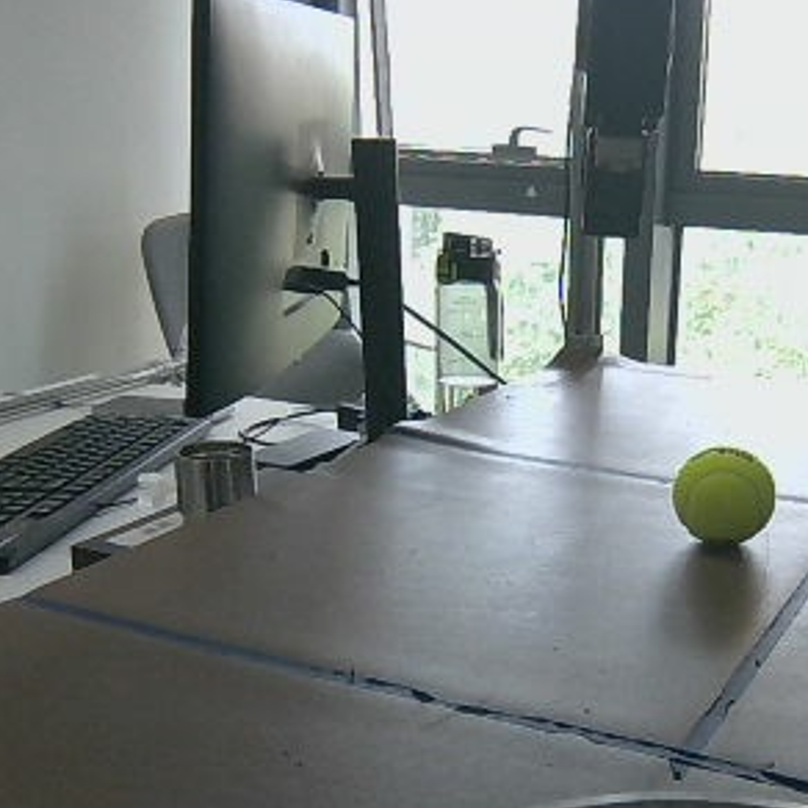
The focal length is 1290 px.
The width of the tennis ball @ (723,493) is 6.4 centimeters.
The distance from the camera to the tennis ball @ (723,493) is 81.7 centimeters.
